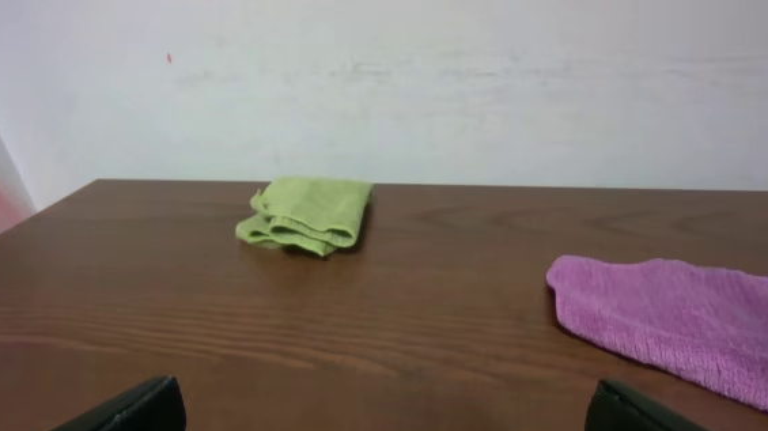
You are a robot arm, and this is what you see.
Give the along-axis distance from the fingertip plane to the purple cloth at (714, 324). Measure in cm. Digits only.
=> 21.8
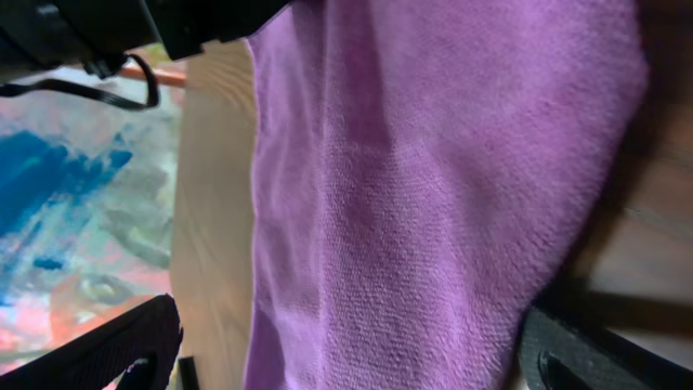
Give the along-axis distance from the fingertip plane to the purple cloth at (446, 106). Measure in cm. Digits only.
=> 5.1
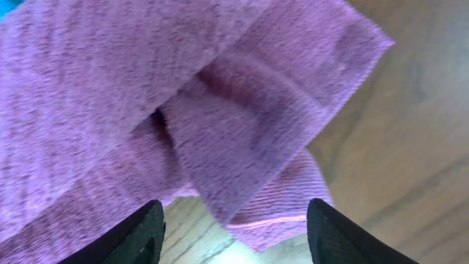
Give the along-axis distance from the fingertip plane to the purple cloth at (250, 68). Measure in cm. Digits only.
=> 6.7
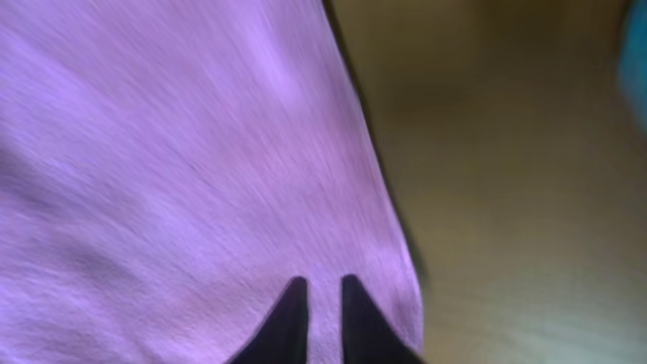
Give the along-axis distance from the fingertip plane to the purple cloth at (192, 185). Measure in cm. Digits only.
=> 7.7
